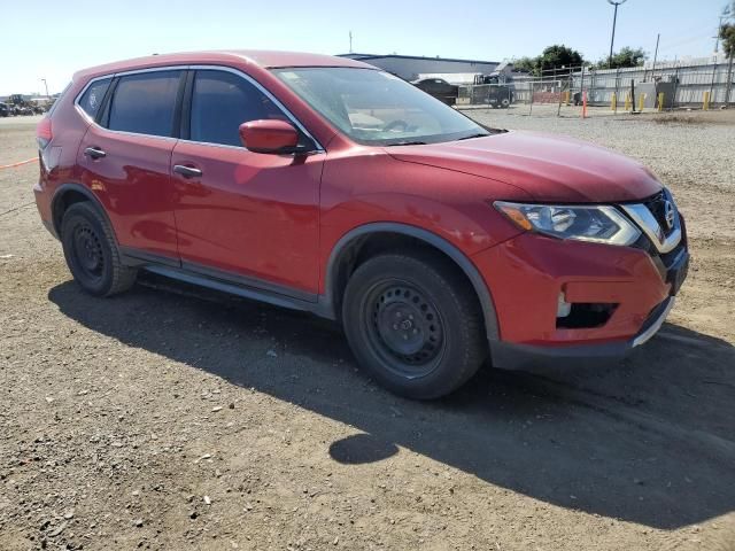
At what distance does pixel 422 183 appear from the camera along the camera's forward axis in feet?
10.1

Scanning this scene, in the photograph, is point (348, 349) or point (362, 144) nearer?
point (362, 144)

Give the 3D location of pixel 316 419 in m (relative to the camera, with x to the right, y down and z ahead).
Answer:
(-0.27, 0.77, 3.27)

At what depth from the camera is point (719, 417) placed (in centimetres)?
320

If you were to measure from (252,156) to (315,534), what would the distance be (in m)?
2.26

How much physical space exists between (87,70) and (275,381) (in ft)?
10.9

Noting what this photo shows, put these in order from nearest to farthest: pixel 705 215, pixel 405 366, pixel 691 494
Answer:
pixel 691 494, pixel 405 366, pixel 705 215

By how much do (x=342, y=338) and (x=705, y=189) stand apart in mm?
6592

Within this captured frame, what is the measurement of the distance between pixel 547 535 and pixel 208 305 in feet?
11.1

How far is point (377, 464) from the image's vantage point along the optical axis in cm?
287

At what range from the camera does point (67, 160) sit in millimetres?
4953

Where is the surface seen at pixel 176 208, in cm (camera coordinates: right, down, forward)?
(-130, -46, 419)

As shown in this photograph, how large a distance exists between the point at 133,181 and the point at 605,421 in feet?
11.4

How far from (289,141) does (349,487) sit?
1860 mm

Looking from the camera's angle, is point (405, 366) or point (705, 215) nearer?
point (405, 366)

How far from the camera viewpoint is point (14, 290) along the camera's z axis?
550cm

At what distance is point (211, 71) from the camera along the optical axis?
4113 mm

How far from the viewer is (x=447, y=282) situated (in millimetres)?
3092

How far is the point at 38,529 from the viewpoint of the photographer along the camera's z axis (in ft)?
8.23

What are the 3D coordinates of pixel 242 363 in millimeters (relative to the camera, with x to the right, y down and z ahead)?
(-801, 564, 3943)

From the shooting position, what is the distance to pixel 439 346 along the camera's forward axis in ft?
10.7

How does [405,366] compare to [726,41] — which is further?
[726,41]

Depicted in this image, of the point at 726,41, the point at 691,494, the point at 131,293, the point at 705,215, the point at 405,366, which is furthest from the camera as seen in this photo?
the point at 726,41
